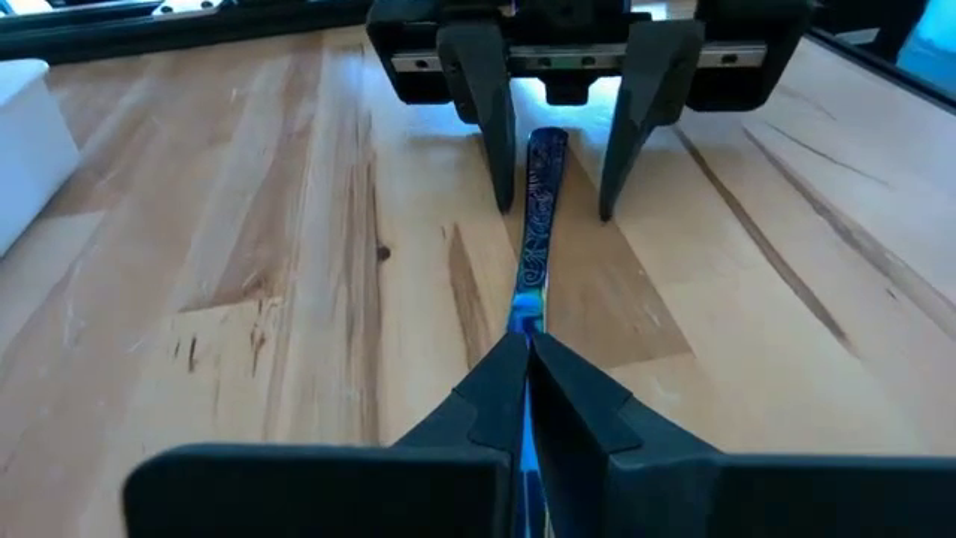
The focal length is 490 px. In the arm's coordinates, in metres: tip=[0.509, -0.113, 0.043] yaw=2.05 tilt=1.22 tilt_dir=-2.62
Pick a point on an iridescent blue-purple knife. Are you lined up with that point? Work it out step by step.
Iridescent blue-purple knife: pixel (548, 139)
Going straight down, the gripper lands at: (532, 442)
Gap right in the picture ≈ 0.020 m
Gap up in the picture ≈ 0.144 m
Picture right, in the arm's axes = (cos(yaw), sin(yaw)) = (cos(2.05), sin(2.05)) = (-0.461, 0.887)
Picture up, in the arm's axes = (-sin(yaw), cos(yaw)) = (-0.887, -0.461)
Move = gap right · picture right + gap up · picture up = 0.020 · (-0.461, 0.887) + 0.144 · (-0.887, -0.461) = (-0.137, -0.049) m
New position = tip + move = (0.509, -0.113) + (-0.137, -0.049) = (0.372, -0.162) m
Distance to move = √((-0.137)² + (-0.049)²) = 0.145 m
Lined up (within 0.02 m)? 0.145 ≥ 0.02, so no
